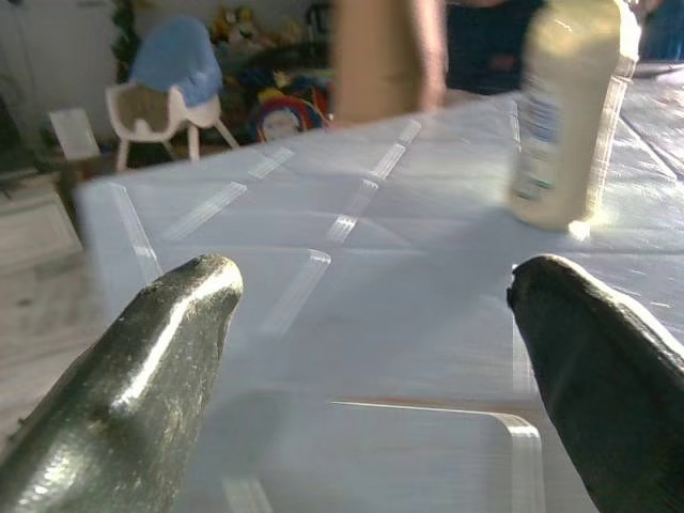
far object the spot at x=151, y=456 vs the spot at x=663, y=150 ... spot at x=663, y=150
the spot at x=210, y=316 or the spot at x=113, y=239 in front ... spot at x=210, y=316
farther from viewpoint the spot at x=338, y=203 vs the spot at x=391, y=382 ... spot at x=338, y=203
the spot at x=569, y=252 z-depth (millimeters) ... 233
